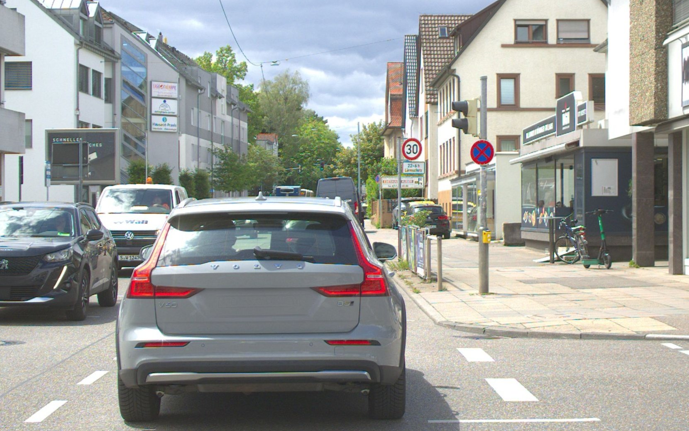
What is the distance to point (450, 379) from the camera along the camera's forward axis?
467 inches

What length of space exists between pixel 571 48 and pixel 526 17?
100 inches

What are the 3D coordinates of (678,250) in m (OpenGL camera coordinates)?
(7.91, -0.82, -33.78)

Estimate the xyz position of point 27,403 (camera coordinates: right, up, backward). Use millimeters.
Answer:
(-2285, -1346, -10239)

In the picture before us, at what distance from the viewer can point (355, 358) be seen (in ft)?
26.8

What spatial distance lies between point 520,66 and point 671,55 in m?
40.2

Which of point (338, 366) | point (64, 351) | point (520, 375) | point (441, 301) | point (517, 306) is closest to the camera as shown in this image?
point (338, 366)

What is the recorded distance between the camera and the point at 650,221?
30.3m

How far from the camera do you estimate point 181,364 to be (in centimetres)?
815

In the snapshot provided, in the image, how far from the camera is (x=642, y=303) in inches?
787

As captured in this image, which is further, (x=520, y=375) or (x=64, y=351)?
(x=64, y=351)

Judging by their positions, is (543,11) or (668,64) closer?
(668,64)

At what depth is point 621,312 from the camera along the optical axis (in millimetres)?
18519

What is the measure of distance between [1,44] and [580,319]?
3736 cm

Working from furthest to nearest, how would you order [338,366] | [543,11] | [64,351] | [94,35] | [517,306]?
[94,35], [543,11], [517,306], [64,351], [338,366]

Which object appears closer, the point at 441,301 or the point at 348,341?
the point at 348,341

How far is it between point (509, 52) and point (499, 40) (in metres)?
0.75

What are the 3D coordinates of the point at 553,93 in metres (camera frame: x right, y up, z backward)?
(9.69, 5.60, -66.09)

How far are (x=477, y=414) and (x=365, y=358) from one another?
6.09ft

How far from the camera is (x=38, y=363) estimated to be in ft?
42.4

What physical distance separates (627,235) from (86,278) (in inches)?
727

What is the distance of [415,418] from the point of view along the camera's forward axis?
912cm

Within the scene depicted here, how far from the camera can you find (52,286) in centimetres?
1789
